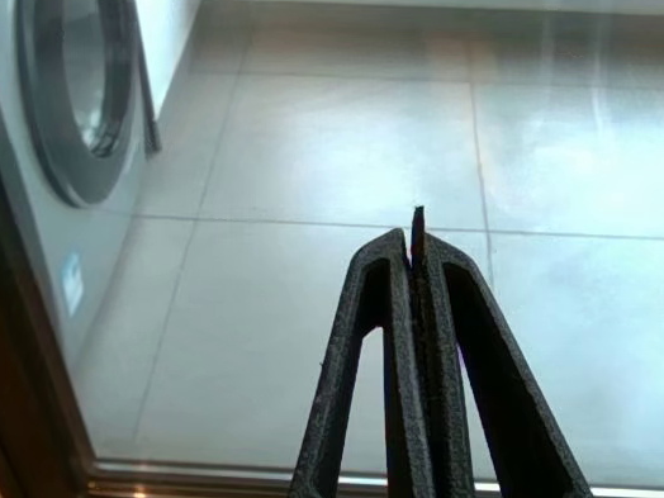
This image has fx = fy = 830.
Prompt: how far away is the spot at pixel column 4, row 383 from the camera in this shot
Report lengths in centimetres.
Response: I'd say 93.2 centimetres.

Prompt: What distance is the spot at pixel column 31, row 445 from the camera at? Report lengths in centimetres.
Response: 102.6 centimetres, roughly.

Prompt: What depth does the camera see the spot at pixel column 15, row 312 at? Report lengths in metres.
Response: Estimated at 0.865 metres.

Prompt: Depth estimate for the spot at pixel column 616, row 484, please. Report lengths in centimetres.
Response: Somewhere near 111.3 centimetres.

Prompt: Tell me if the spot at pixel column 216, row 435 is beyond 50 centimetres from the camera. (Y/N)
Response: Y

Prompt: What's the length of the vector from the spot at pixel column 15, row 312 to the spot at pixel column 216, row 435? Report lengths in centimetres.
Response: About 40.1 centimetres.

